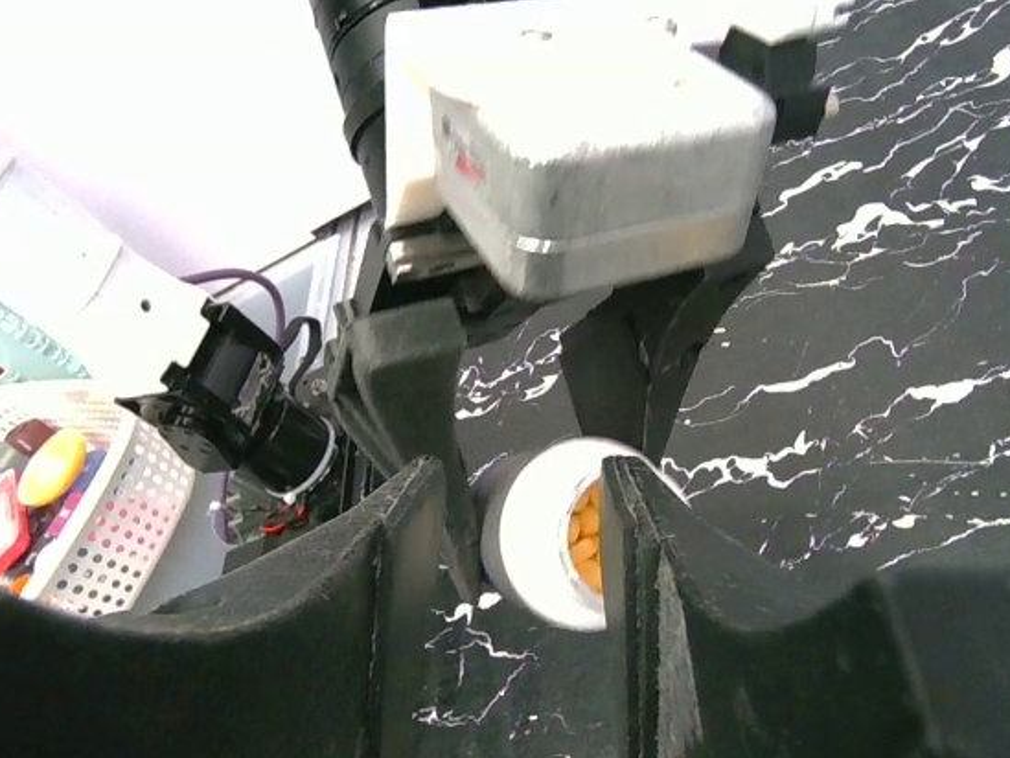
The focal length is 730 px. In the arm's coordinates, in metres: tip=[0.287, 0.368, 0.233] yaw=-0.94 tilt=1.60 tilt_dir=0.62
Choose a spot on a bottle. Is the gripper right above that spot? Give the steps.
Bottle: pixel (532, 556)
Going straight down, the gripper lands at: (770, 730)
Gap right in the picture ≈ -0.018 m
Gap up in the picture ≈ 0.003 m
Picture right, in the arm's axes = (cos(yaw), sin(yaw)) = (cos(-0.94), sin(-0.94)) = (0.590, -0.808)
Picture up, in the arm's axes = (-sin(yaw), cos(yaw)) = (0.808, 0.590)
Move = gap right · picture right + gap up · picture up = -0.018 · (0.590, -0.808) + 0.003 · (0.808, 0.590) = (-0.008, 0.016) m
Goal = tip + move = (0.287, 0.368) + (-0.008, 0.016) = (0.279, 0.384) m
Length of the move = √((-0.008)² + 0.016²) = 0.018 m
Lined up (within 0.02 m)? 0.018 < 0.02, so yes
